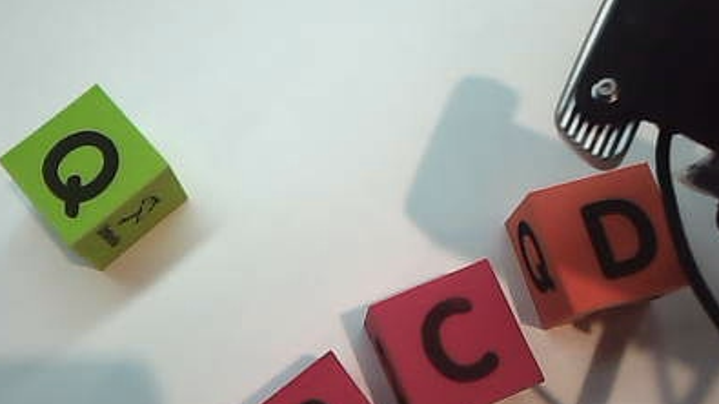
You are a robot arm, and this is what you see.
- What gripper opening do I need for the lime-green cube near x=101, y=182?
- 0.050 m
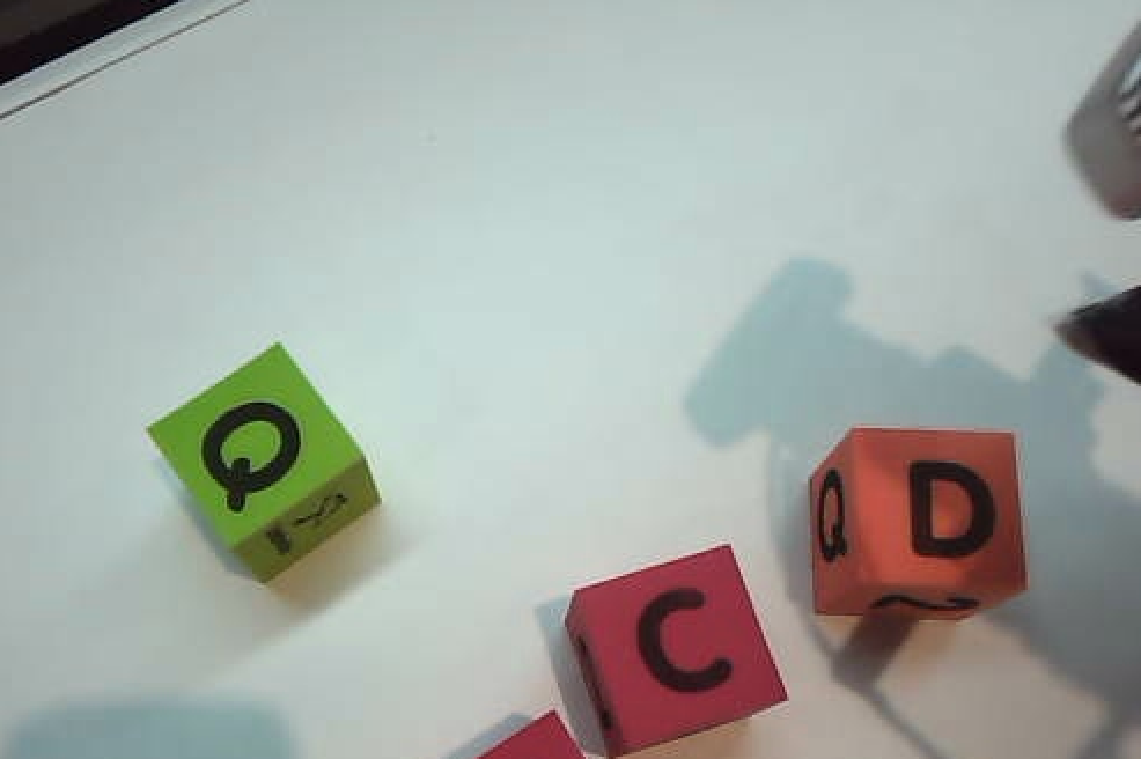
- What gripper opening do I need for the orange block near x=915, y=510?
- 0.065 m
